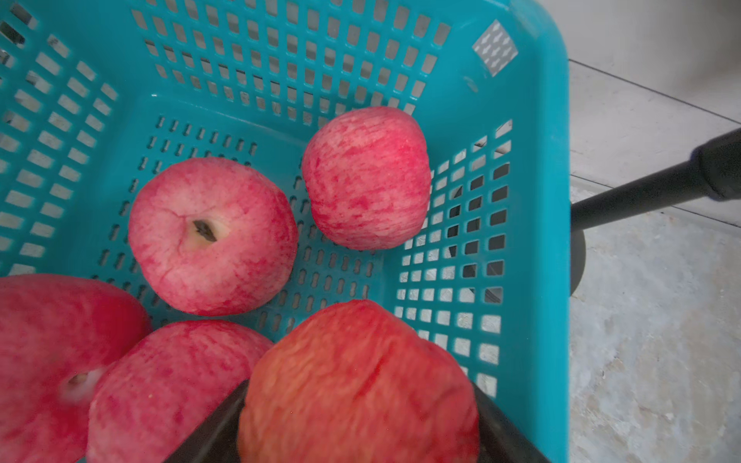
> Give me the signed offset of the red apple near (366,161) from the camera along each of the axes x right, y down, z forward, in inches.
[0.1, -1.3, 4.7]
